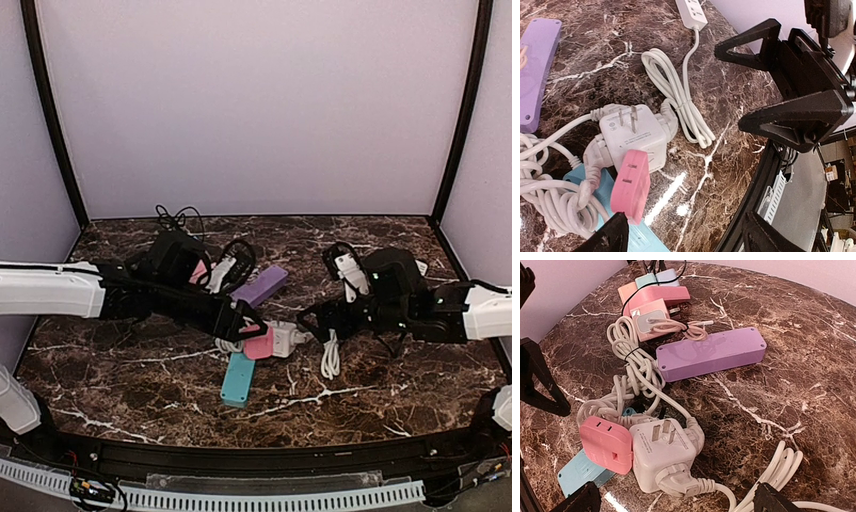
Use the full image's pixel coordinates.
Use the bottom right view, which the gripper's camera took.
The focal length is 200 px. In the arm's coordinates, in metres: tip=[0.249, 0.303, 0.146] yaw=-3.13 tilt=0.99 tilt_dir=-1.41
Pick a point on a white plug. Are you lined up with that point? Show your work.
White plug: at (680, 478)
Spot straight below the gripper: (705, 497)
Offset right in the picture: about -0.015 m
Offset up in the picture: about 0.018 m
Picture right, in the arm's axes = (cos(yaw), sin(yaw)) = (cos(-3.13), sin(-3.13)) = (-1.000, -0.012)
Picture up, in the arm's axes = (-sin(yaw), cos(yaw)) = (0.012, -1.000)
Move = offset right * picture right + offset up * picture up = -0.015 * (-1.000, -0.012) + 0.018 * (0.012, -1.000) = (0.015, -0.018) m
Target = tip + move = (0.249, 0.303) + (0.015, -0.018) = (0.264, 0.285) m
Length of the move = sqrt(0.015^2 + (-0.018)^2) = 0.023 m
Lined up (within 0.02 m)? 0.023 >= 0.02, so no
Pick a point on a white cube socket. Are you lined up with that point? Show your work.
White cube socket: at (663, 450)
Spot straight below the gripper: (705, 497)
Offset right in the picture: about -0.029 m
Offset up in the picture: about 0.043 m
Picture right, in the arm's axes = (cos(yaw), sin(yaw)) = (cos(-3.13), sin(-3.13)) = (-1.000, -0.012)
Picture up, in the arm's axes = (-sin(yaw), cos(yaw)) = (0.012, -1.000)
Move = offset right * picture right + offset up * picture up = -0.029 * (-1.000, -0.012) + 0.043 * (0.012, -1.000) = (0.030, -0.043) m
Target = tip + move = (0.249, 0.303) + (0.030, -0.043) = (0.279, 0.260) m
Length of the move = sqrt(0.030^2 + (-0.043)^2) = 0.052 m
Lined up (within 0.02 m)? 0.052 >= 0.02, so no
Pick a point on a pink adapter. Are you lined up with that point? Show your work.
Pink adapter: at (607, 445)
Spot straight below the gripper: (705, 497)
Offset right in the picture: about -0.081 m
Offset up in the picture: about 0.047 m
Picture right, in the arm's axes = (cos(yaw), sin(yaw)) = (cos(-3.13), sin(-3.13)) = (-1.000, -0.012)
Picture up, in the arm's axes = (-sin(yaw), cos(yaw)) = (0.012, -1.000)
Move = offset right * picture right + offset up * picture up = -0.081 * (-1.000, -0.012) + 0.047 * (0.012, -1.000) = (0.082, -0.046) m
Target = tip + move = (0.249, 0.303) + (0.082, -0.046) = (0.331, 0.257) m
Length of the move = sqrt(0.082^2 + (-0.046)^2) = 0.094 m
Lined up (within 0.02 m)? 0.094 >= 0.02, so no
